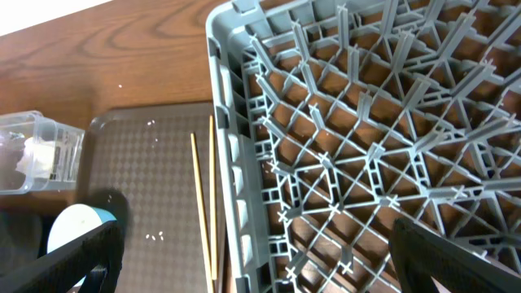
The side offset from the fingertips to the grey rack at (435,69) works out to 0.213 m right.
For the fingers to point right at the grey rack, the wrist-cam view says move up.
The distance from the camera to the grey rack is 0.318 m.
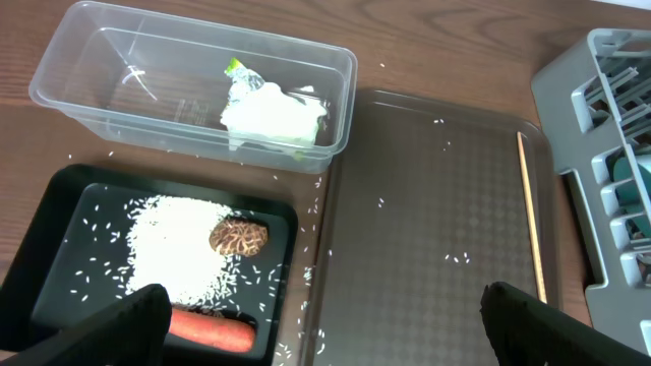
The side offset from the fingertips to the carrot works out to 0.101 m left.
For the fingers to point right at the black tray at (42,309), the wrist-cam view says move down.
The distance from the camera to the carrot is 0.331 m.
